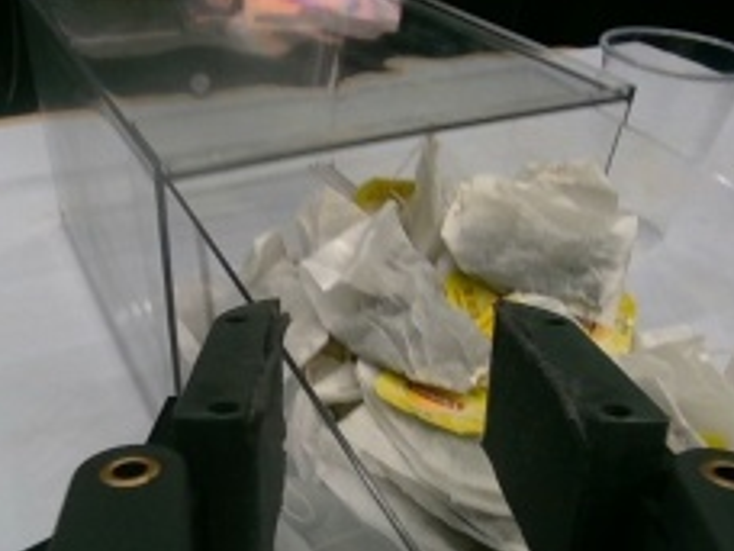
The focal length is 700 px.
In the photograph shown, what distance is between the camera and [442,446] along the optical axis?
155 millimetres

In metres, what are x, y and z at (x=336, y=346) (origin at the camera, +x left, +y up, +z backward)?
(0.008, -0.019, -0.181)

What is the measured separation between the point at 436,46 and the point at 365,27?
51mm

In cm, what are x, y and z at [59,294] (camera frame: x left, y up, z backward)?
(13.4, -0.8, -29.7)

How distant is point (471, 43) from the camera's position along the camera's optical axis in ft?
0.914

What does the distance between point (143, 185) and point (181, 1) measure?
0.180 meters

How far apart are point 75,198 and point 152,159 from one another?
0.469 ft

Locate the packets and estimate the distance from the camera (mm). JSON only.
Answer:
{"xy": [471, 272], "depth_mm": 209}

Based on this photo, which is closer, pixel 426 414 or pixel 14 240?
pixel 426 414

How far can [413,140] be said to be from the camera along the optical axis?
0.624 ft

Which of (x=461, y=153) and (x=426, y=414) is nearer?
(x=426, y=414)

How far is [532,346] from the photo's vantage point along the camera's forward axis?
0.297 feet

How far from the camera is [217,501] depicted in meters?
0.073

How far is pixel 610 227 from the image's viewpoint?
0.730 feet

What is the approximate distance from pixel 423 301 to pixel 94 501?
12.8 cm

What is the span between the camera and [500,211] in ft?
0.713

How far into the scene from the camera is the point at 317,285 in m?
0.177

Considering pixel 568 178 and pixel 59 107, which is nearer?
pixel 568 178
